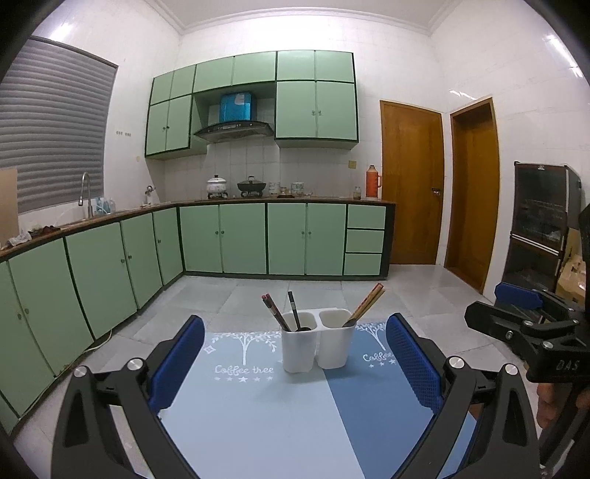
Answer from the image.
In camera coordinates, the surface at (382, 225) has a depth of 2.0 m.
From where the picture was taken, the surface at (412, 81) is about 2.0 m away.
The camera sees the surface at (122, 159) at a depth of 1.7 m.
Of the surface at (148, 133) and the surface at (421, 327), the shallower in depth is the surface at (421, 327).
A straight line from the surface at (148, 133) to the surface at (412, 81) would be 3.3 m long.
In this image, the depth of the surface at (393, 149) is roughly 2.3 m.
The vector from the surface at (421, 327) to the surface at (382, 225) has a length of 1.0 m.
